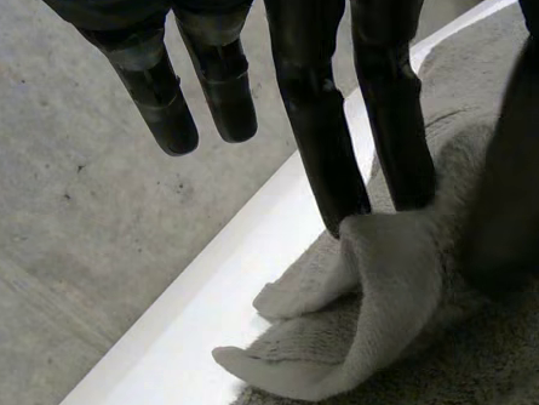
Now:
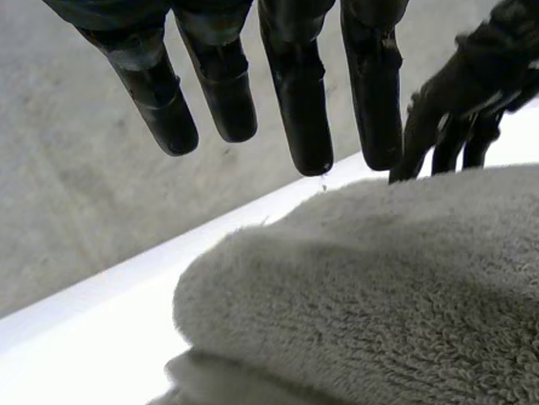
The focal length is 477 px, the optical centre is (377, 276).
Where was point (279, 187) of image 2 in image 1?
[245, 201]
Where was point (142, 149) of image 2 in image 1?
[98, 214]
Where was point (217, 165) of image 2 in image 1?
[177, 203]
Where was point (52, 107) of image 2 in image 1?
out of view
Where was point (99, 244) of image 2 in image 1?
[96, 323]
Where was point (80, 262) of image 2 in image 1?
[85, 348]
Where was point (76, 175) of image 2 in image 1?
[44, 264]
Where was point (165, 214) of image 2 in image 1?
[147, 269]
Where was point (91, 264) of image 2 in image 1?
[97, 346]
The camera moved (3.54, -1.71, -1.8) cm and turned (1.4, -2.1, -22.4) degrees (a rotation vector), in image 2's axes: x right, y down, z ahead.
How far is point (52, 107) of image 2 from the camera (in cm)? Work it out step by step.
Match in image 1: out of view, so can't triangulate
Estimated depth ≈ 53.2 cm
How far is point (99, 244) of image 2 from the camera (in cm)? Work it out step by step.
Match in image 1: (96, 323)
Lens distortion: small
Without the rotation = (96, 323) rotated by (-1.4, 2.1, 22.4) degrees = (120, 228)
Shift in x = 120 − 99 = 21 px
Pixels from centre = 120 − 377 = -257 px
Depth = (focal length × move right − pixels from centre × move ahead) ÷ shift = (477 × 3.54 − (-257) × (-1.8)) ÷ 21 = (1688.58 − 462.6) ÷ 21 = 1225.98 ÷ 21 = 58.4 cm
